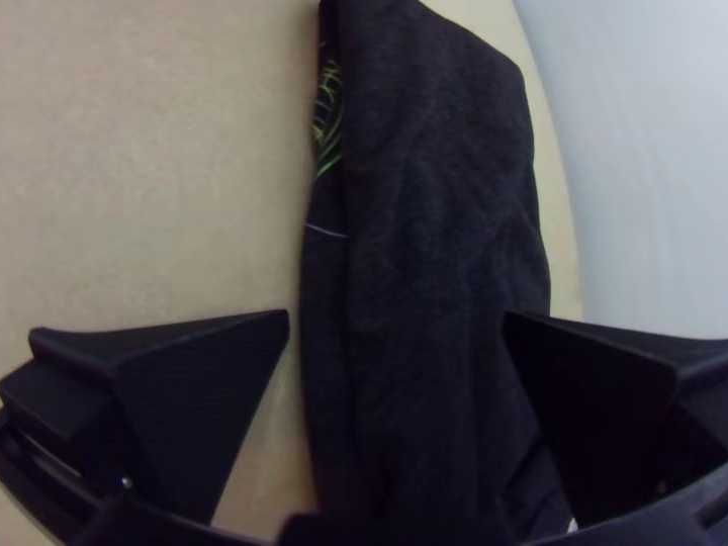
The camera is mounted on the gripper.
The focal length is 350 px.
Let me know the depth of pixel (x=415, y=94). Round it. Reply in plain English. Maybe 0.12 metres.
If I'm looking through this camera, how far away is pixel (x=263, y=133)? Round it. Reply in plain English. I'd say 0.12 metres.
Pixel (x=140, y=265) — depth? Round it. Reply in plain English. That's 0.09 metres.
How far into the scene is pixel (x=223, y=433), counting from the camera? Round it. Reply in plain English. I'd estimate 0.07 metres.
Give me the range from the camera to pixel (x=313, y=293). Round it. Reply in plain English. 0.12 metres from the camera.
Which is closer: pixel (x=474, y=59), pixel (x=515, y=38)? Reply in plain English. It's pixel (x=474, y=59).
